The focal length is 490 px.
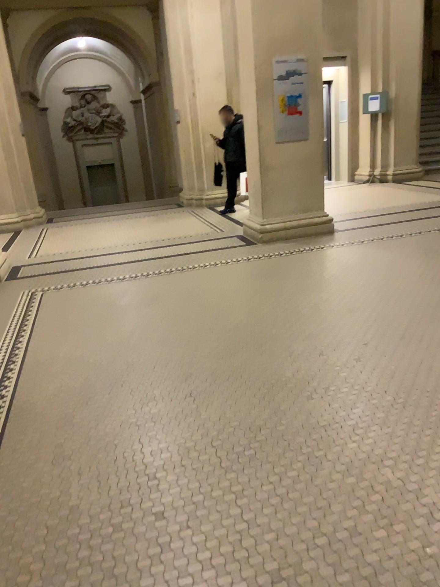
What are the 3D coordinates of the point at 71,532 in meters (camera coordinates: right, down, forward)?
(-0.55, 0.90, 1.79)

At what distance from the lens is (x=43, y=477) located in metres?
2.11

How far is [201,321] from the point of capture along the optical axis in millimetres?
3703

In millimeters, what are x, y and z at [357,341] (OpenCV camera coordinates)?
(889, 350, 3117)

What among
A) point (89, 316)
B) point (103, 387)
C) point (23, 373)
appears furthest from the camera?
point (89, 316)

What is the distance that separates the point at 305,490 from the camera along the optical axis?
189 cm

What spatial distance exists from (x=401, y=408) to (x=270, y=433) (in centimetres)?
67

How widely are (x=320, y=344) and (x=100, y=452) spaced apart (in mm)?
1552

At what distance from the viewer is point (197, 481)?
6.55 ft

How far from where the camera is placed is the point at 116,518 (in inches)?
72.4

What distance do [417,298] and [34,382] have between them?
277 centimetres

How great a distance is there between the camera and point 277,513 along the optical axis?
179 cm

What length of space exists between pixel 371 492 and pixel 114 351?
199 centimetres

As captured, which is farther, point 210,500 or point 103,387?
point 103,387

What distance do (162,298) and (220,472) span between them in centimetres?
240

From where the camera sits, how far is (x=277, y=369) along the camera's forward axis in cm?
288

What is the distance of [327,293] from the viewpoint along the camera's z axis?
400 centimetres

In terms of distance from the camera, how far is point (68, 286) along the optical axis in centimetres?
499

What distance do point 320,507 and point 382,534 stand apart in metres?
0.23

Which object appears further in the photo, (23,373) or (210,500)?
(23,373)

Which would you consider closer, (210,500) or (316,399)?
(210,500)

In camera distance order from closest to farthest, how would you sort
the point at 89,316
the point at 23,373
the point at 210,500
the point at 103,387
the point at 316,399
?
the point at 210,500
the point at 316,399
the point at 103,387
the point at 23,373
the point at 89,316

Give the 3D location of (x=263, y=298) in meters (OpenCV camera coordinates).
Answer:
(0.37, 0.09, 4.06)
